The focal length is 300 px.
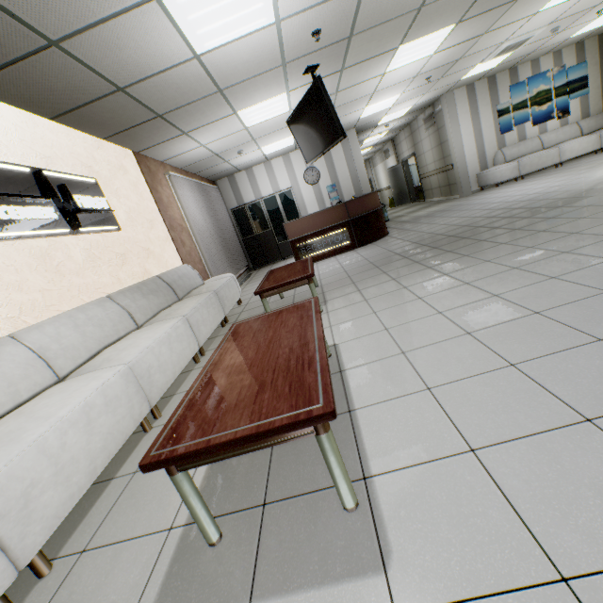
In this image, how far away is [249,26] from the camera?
3.31m

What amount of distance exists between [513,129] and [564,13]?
3.84 metres

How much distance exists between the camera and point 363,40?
4.46m

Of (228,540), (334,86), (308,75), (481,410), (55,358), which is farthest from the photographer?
(334,86)

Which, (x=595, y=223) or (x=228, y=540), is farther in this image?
(x=595, y=223)

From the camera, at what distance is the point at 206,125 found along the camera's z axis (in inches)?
218

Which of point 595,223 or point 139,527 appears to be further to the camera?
point 595,223

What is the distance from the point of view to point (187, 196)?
7.08 metres

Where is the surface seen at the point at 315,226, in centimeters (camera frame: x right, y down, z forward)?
(34, -186, 750)

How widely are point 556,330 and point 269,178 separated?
390 inches

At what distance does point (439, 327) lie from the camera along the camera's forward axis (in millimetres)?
2494

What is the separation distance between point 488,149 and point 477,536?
12128mm

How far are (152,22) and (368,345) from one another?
3.56 m

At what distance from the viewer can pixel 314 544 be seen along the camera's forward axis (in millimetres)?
1201

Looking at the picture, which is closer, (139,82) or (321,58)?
(139,82)

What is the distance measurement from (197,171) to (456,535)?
9145mm

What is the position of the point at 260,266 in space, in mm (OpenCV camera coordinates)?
(-1448, -1248, 10648)

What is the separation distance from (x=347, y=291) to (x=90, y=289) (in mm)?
3230

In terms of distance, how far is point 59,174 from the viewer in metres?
3.50

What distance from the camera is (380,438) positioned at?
1.60m

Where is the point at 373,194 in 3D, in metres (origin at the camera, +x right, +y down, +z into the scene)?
(1.83, -2.72, 7.66)

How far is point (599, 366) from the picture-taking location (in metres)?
1.56

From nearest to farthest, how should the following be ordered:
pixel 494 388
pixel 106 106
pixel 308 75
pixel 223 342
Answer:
pixel 494 388, pixel 223 342, pixel 106 106, pixel 308 75
